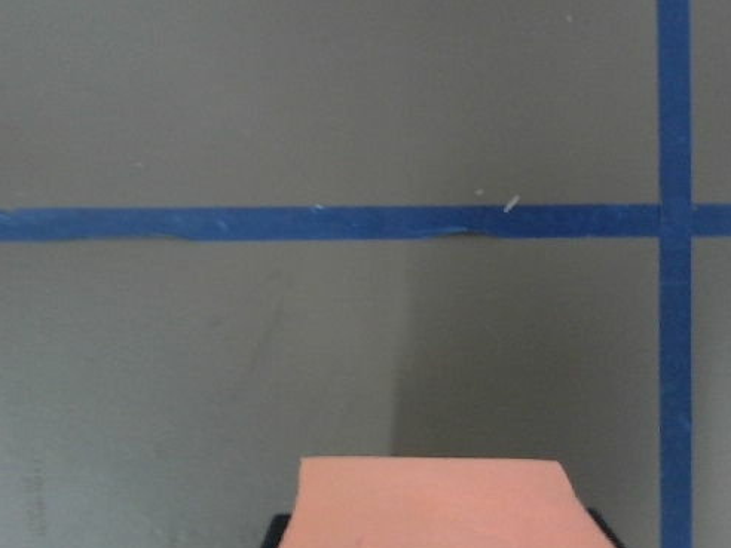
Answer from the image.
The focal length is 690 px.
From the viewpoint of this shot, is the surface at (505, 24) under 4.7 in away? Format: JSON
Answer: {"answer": false}
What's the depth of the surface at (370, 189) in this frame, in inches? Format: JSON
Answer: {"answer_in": 8.0}
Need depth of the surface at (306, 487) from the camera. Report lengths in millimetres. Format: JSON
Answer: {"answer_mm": 139}
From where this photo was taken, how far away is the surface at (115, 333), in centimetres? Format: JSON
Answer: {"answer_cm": 20.3}
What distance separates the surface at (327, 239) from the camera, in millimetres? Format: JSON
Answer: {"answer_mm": 204}
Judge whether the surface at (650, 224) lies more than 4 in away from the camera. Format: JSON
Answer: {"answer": true}
